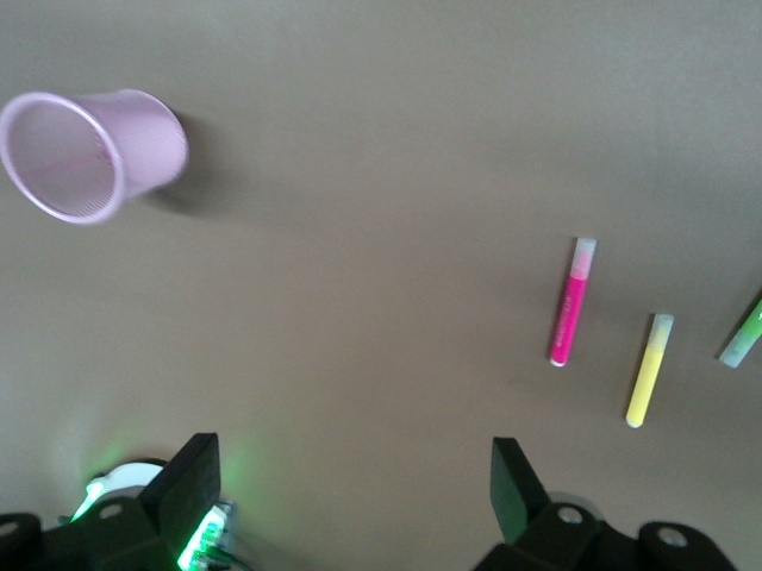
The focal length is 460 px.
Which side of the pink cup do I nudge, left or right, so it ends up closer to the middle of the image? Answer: left
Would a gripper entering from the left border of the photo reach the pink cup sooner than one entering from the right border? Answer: yes
